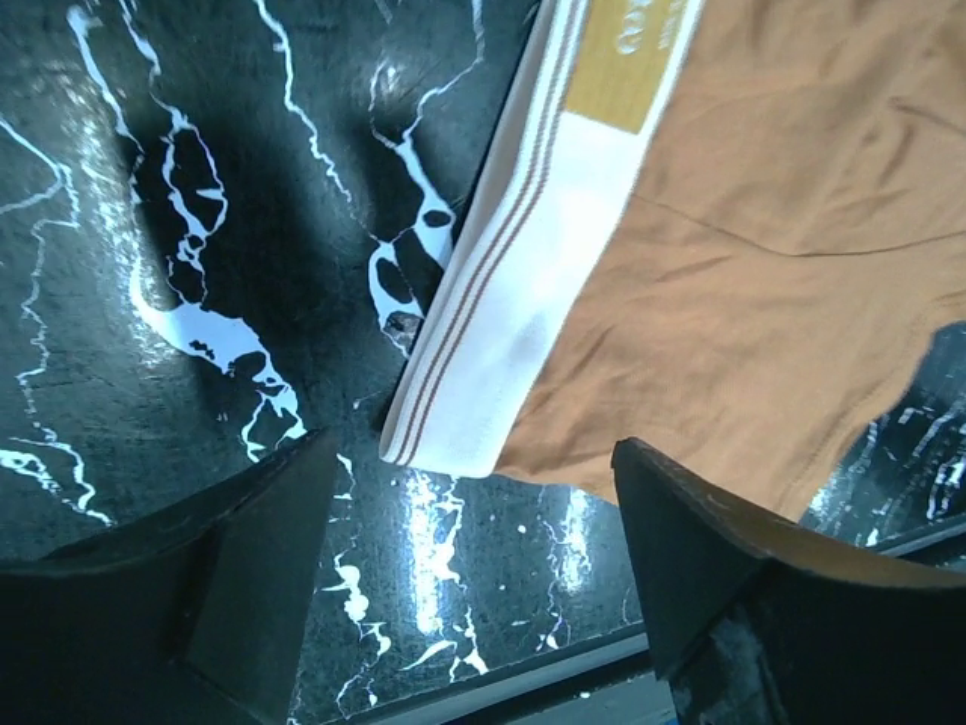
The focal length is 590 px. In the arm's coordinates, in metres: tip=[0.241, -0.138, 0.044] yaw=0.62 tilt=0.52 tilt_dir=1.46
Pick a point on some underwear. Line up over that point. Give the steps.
Underwear: at (710, 263)
Going straight down, the gripper lands at: (447, 396)
Error right in the picture: about 0.084 m
Error up in the picture: about 0.032 m
Picture right, in the arm's axes = (cos(yaw), sin(yaw)) = (cos(0.62), sin(0.62)) = (0.814, 0.581)
Picture up, in the arm's axes = (-sin(yaw), cos(yaw)) = (-0.581, 0.814)
Move = error right * picture right + error up * picture up = 0.084 * (0.814, 0.581) + 0.032 * (-0.581, 0.814) = (0.050, 0.075) m
New position = tip + move = (0.241, -0.138) + (0.050, 0.075) = (0.291, -0.063) m
Length of the move = sqrt(0.050^2 + 0.075^2) = 0.090 m
Lined up already (within 0.02 m)? 0.090 >= 0.02, so no
